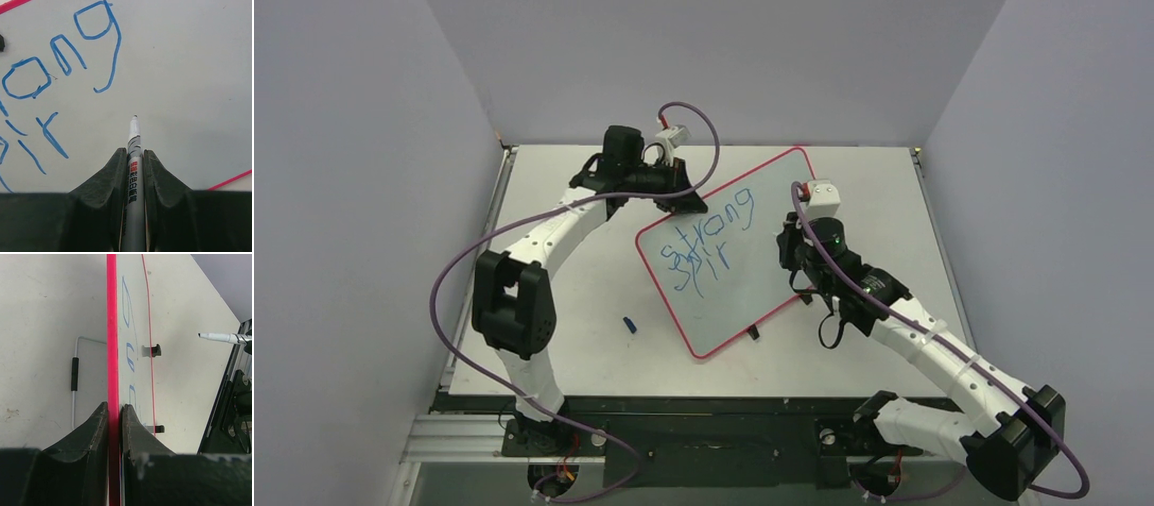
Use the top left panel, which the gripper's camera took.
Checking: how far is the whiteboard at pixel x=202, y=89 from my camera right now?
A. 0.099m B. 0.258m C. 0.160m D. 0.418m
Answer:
B. 0.258m
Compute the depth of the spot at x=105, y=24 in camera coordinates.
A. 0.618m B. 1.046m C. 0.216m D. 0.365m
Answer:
C. 0.216m
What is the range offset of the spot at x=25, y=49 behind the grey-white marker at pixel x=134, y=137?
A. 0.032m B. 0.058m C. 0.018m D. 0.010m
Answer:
B. 0.058m
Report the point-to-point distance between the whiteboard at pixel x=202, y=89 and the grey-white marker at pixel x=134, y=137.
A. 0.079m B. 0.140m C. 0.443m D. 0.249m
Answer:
B. 0.140m
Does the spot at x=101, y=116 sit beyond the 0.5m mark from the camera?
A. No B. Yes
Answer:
A. No
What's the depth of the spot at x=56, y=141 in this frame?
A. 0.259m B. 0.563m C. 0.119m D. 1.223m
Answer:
A. 0.259m
